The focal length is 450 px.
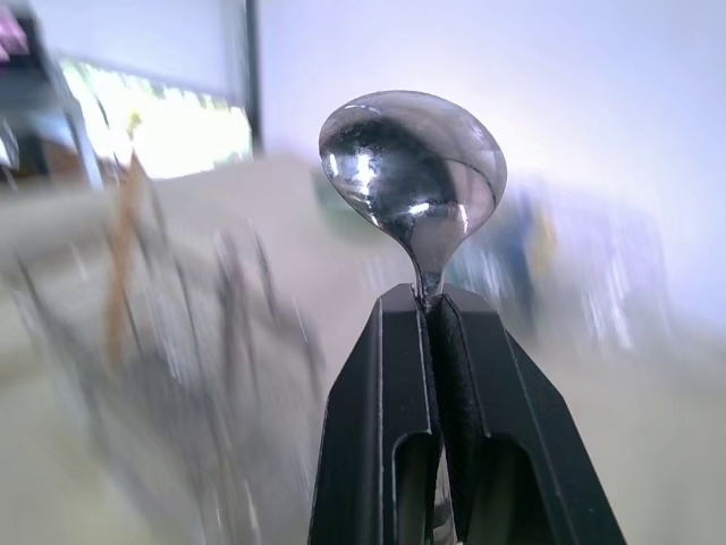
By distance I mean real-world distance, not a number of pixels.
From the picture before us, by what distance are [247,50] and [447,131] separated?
0.879 m

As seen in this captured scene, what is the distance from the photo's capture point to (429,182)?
3.98 inches

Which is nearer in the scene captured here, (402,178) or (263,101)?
(402,178)

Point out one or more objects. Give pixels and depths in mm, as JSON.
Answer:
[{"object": "metal spoon", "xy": [414, 183], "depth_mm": 102}]

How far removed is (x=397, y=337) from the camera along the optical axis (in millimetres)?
72

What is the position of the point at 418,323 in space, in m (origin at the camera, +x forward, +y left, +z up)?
(0.076, -0.010, -0.009)

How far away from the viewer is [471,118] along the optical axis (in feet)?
0.372

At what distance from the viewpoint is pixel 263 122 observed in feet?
2.972

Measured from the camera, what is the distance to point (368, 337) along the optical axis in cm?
7.6

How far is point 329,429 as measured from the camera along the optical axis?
6.2cm

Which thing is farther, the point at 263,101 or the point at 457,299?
the point at 263,101

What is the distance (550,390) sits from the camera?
0.215 ft

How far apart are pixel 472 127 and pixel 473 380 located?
70 millimetres

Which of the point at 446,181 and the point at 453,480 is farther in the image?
the point at 446,181

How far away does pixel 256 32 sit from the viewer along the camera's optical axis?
2.723 ft

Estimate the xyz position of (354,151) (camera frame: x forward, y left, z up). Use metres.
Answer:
(0.109, 0.001, 0.029)
